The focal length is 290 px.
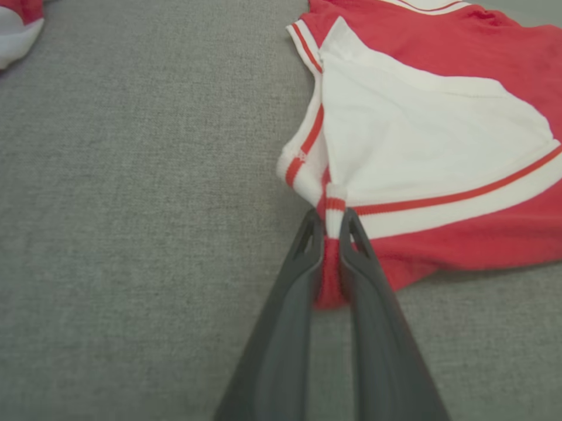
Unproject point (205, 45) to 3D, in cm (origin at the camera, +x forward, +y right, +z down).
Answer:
(17.8, -4.7, -10.2)

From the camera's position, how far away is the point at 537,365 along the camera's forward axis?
0.339 feet

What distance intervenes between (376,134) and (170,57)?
0.416 ft

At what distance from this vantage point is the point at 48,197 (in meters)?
0.121

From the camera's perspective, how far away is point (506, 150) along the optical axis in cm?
14.2

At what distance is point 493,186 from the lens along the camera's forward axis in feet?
0.424

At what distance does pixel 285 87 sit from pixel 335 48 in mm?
47

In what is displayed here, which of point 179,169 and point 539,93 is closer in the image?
point 179,169

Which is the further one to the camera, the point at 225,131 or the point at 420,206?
the point at 225,131

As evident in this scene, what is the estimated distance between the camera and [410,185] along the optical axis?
0.125 meters

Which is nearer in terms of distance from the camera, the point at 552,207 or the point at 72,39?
the point at 552,207

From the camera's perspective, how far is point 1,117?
0.140 m

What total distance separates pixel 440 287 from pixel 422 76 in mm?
135

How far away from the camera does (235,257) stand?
0.114m

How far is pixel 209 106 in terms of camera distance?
0.492ft

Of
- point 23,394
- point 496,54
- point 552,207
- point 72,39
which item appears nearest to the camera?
point 23,394

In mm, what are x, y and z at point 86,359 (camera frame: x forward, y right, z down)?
(99, -62, 48)

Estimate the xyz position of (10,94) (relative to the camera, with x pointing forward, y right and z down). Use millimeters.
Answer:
(148, -132, -57)

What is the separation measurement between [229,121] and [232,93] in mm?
22

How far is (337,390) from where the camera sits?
0.321 ft

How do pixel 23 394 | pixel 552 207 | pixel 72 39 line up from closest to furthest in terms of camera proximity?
pixel 23 394 → pixel 552 207 → pixel 72 39

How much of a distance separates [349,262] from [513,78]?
21.7 cm

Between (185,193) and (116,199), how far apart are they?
2.7 centimetres
